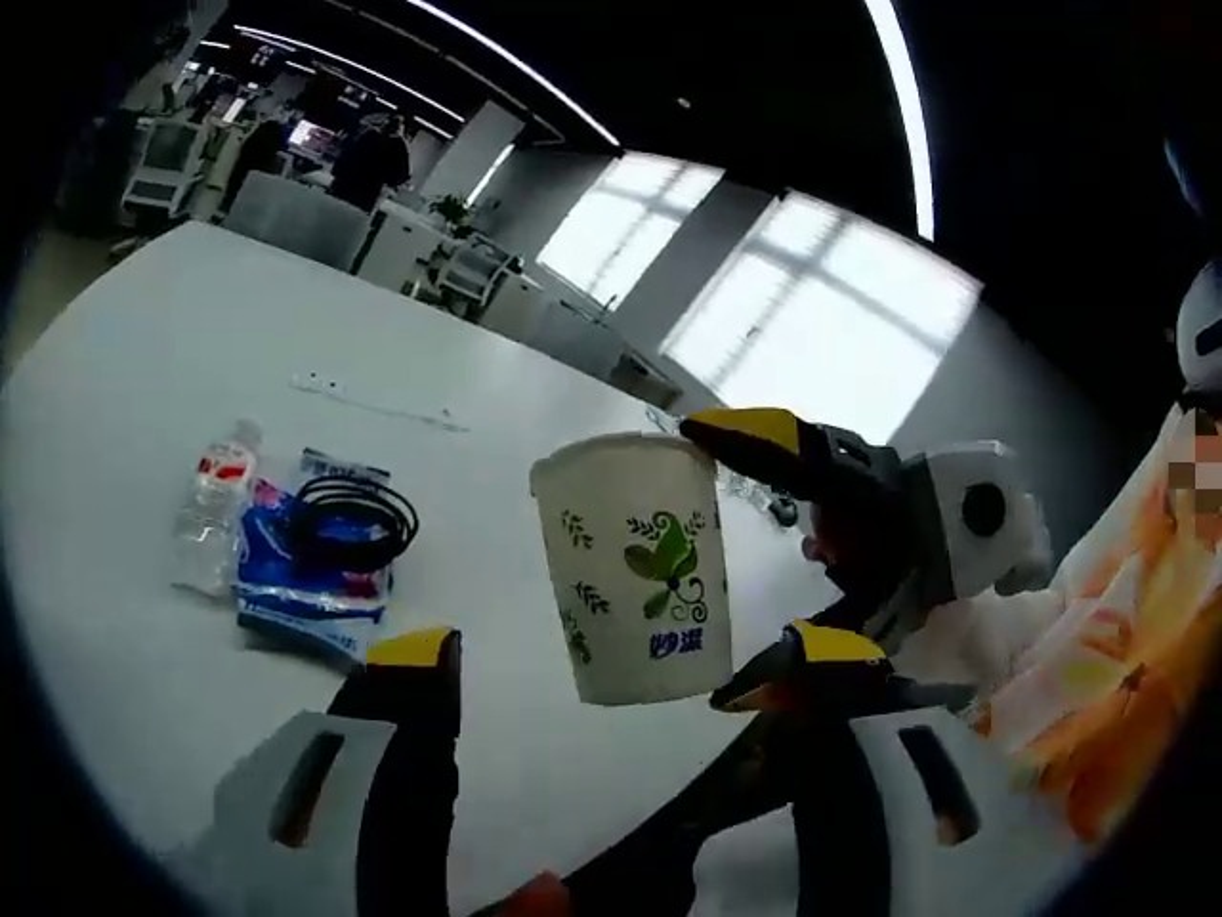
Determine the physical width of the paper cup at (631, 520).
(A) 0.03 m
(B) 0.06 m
B
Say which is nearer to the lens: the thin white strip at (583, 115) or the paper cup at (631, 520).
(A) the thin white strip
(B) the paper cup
B
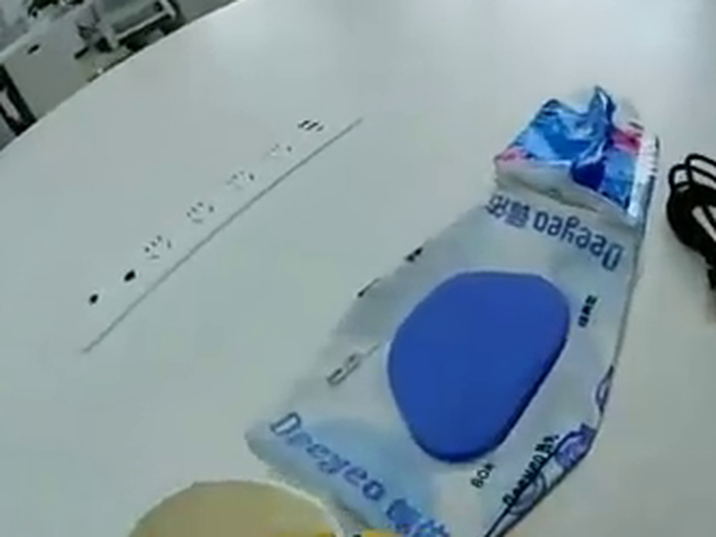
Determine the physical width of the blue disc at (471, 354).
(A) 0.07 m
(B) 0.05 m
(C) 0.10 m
A
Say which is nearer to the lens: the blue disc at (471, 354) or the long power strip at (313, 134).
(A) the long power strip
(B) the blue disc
B
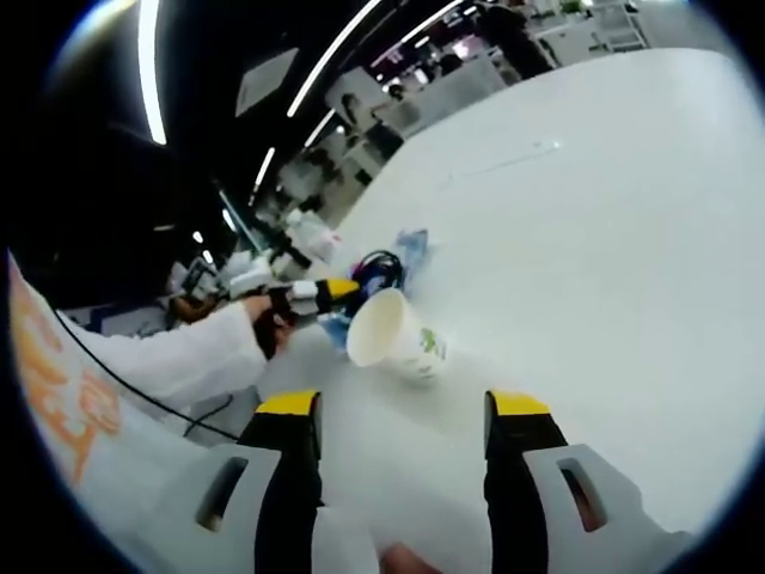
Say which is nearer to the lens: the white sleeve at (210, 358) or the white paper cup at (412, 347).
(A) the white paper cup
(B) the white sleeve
A
